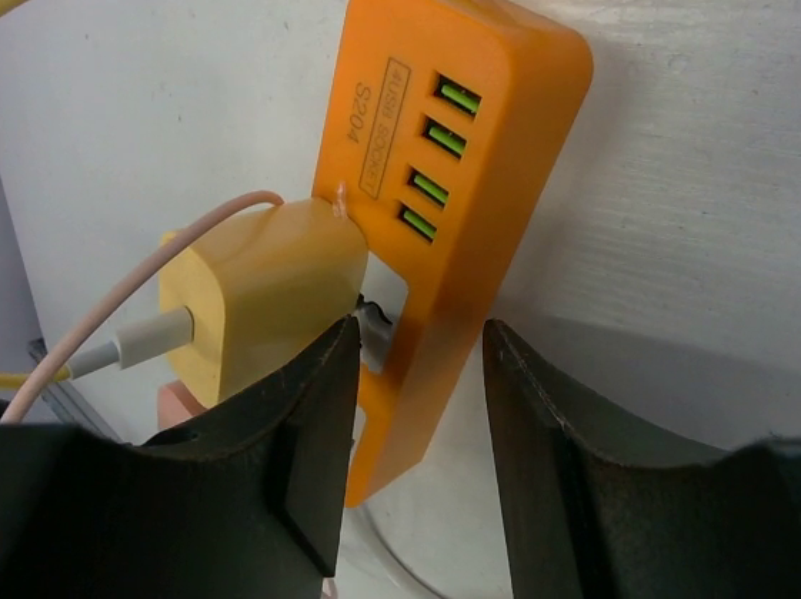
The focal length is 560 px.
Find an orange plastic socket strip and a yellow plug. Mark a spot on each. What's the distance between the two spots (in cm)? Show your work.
Orange plastic socket strip: at (460, 89), depth ≈ 11.5 cm
Yellow plug: at (273, 277), depth ≈ 12.6 cm
Gap in the image plane ≈ 5.7 cm
Depth gap = 12.6 − 11.5 = 1.1 cm
Straight-line distance = √(gap in the image plane² + depth gap²) = √(5.7² + 1.1²) = 5.8 cm
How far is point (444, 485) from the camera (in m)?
0.20
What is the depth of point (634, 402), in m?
0.14
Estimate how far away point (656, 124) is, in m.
0.12
